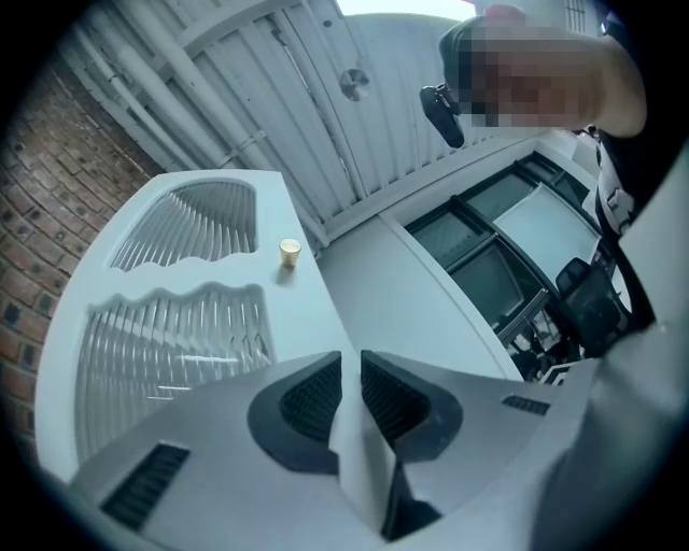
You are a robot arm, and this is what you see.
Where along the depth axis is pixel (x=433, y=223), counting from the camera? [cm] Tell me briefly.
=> Pixel (x=433, y=223) is at a depth of 187.1 centimetres.
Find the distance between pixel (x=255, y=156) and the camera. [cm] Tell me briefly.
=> Along the camera's viewing axis, pixel (x=255, y=156) is 68.1 centimetres out.
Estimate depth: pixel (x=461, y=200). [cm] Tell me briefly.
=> Pixel (x=461, y=200) appears at a camera distance of 166.6 centimetres.
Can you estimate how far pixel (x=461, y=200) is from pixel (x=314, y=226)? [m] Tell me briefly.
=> The Euclidean distance from pixel (x=314, y=226) to pixel (x=461, y=200) measures 1.796 metres.
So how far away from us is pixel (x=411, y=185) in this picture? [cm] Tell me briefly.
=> The depth of pixel (x=411, y=185) is 156.3 centimetres.
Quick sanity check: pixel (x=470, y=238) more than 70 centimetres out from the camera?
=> Yep
